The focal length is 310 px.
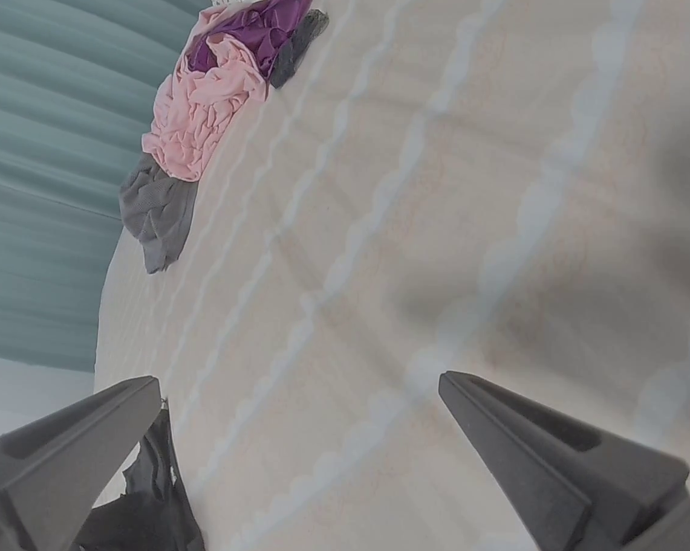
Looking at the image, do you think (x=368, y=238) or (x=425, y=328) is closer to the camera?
(x=425, y=328)

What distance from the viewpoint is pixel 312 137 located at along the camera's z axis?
23.1cm

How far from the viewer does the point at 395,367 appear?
14.9cm

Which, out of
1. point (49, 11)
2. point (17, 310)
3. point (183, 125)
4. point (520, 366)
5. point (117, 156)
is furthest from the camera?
point (17, 310)

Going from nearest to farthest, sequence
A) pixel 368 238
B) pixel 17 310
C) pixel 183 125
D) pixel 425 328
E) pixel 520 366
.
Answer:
pixel 520 366 < pixel 425 328 < pixel 368 238 < pixel 183 125 < pixel 17 310

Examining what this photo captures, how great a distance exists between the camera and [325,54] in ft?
0.792

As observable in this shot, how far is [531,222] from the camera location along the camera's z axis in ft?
0.379

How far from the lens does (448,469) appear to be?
12.1 cm

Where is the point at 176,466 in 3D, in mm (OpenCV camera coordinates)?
(-181, 227, 304)

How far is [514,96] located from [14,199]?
2.110 meters

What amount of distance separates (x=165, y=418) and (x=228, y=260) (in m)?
0.228

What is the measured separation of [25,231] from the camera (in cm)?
124.3

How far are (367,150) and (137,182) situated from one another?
405 millimetres

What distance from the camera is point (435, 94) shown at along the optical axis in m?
0.155

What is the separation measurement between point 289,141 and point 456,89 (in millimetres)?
157

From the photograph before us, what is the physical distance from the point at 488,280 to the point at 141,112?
67.27 inches

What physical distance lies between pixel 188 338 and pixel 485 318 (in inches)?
12.70

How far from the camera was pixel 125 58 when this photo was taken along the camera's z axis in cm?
100.3

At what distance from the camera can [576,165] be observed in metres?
0.104

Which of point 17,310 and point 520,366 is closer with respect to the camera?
point 520,366

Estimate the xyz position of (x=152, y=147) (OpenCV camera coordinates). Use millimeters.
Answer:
(-303, -198, 411)

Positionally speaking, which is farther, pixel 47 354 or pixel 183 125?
pixel 47 354

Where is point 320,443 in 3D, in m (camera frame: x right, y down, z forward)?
(-0.012, 0.096, 0.171)
